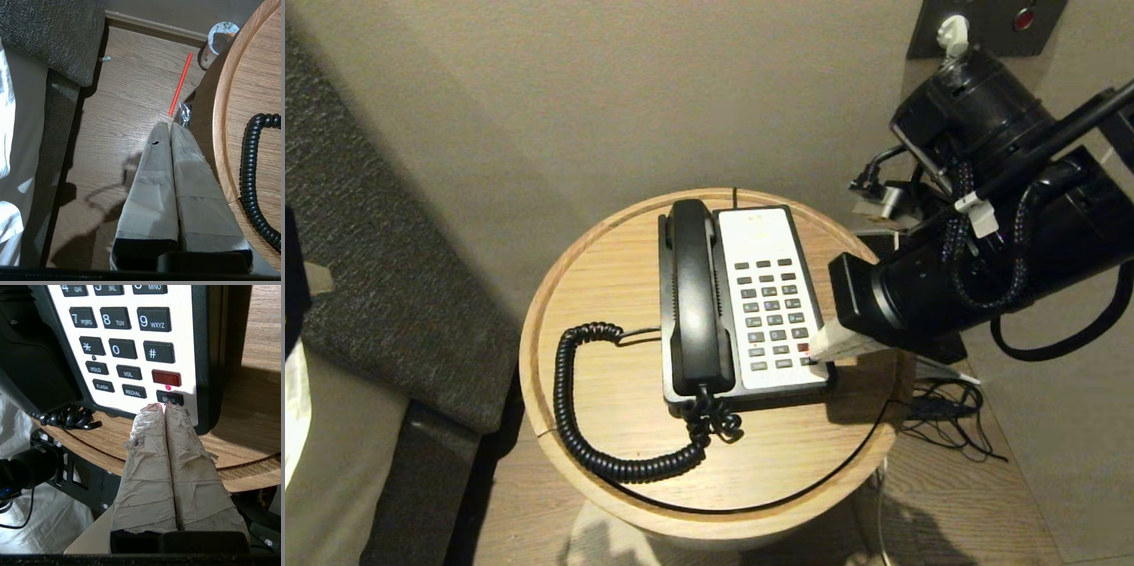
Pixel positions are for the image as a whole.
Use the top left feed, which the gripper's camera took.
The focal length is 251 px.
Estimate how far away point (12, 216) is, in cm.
36.8
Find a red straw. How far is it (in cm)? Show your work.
Pixel: (180, 83)
Edges: (169, 115), (191, 52)
Span in the image = sqrt((191 - 169)^2 + (115 - 52)^2) = 67 px
Actual span: about 24.1 cm
Depth = focal length * actual span / span in the image = 251 * 24.1 / 67 = 90.3 cm
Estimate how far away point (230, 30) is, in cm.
70.6
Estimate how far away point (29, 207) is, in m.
0.542
